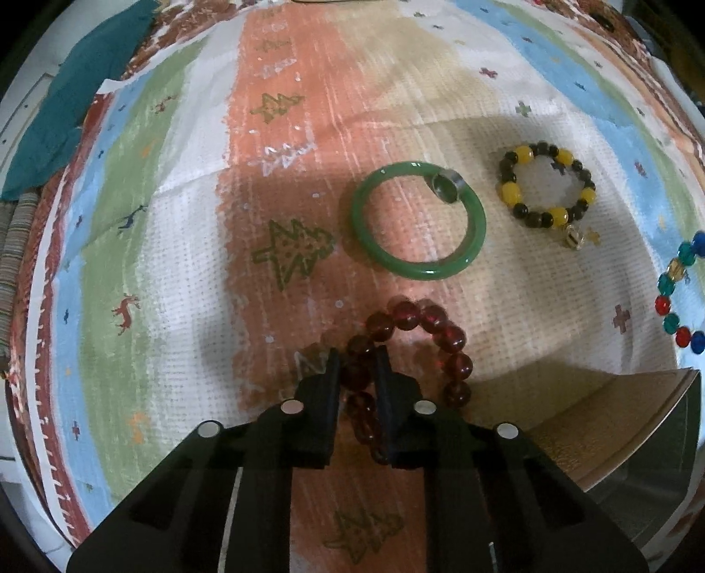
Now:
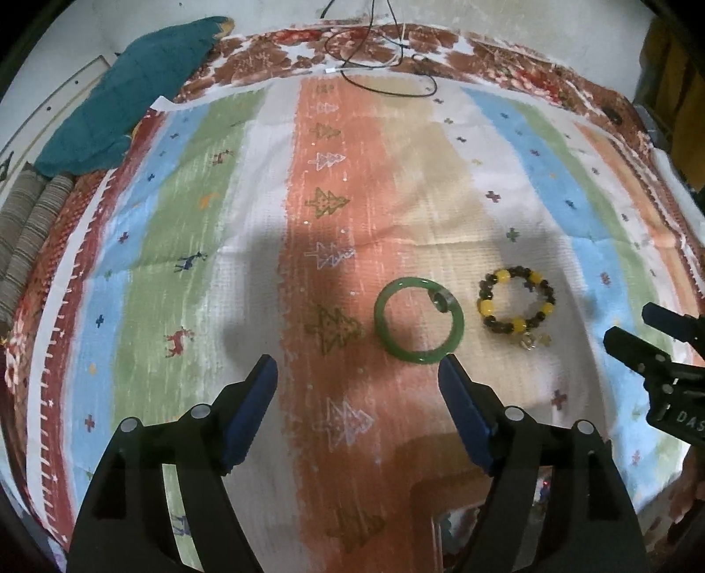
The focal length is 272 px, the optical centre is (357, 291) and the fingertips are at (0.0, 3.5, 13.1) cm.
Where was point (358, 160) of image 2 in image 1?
[312, 57]
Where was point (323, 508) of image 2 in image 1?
[313, 513]
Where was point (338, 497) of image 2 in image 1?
[332, 497]
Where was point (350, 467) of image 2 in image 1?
[345, 455]
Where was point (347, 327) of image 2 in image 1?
[312, 243]
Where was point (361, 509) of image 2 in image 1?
[368, 508]
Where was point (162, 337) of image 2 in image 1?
[110, 313]
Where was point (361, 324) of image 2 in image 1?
[332, 236]
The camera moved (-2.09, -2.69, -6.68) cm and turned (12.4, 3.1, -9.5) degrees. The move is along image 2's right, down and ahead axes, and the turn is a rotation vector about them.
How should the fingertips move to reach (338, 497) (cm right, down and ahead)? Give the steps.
Match in image 1: (332, 497)
Lens distortion: too large to triangulate
Depth ~ 14.5 cm
Right of the camera ~ -1.3 cm
Down from the camera ~ 14.0 cm
From the fingertips = (right, down, depth) - fingertips = (-1.3, 14.0, 14.5) - (0.0, 3.5, 13.1) = (-1.3, 10.5, 1.4) cm
Between the fingers? no
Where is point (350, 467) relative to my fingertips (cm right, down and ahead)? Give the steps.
Match in image 1: (345, 455)
Lens distortion: too large to triangulate
Depth ~ 15.7 cm
Right of the camera ~ -0.5 cm
Down from the camera ~ 12.0 cm
From the fingertips = (right, down, depth) - fingertips = (-0.5, 12.0, 15.7) - (0.0, 3.5, 13.1) = (-0.5, 8.5, 2.6) cm
Between the fingers? no
